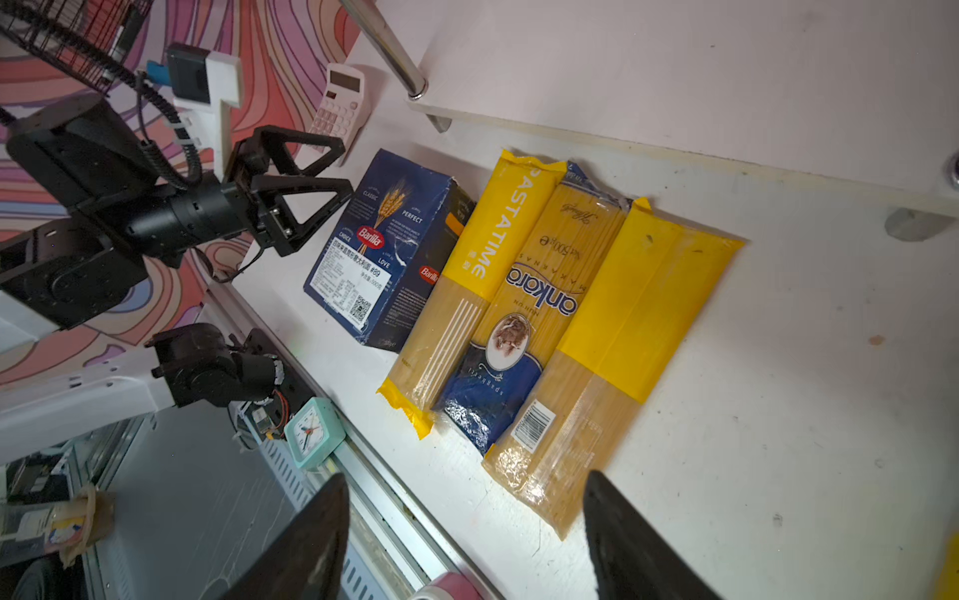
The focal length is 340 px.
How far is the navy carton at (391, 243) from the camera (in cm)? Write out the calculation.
Physical size ≈ 19.0 cm
Edge pixels: (345, 329), (431, 170)
Size in pixels = √((431 - 345)² + (329 - 170)²) = 181 px
Depth = focal length · physical size / size in pixels = 340 · 19.0 / 181 = 35.7 cm
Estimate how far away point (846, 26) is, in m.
0.230
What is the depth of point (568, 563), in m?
0.287
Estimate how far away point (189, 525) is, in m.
0.528
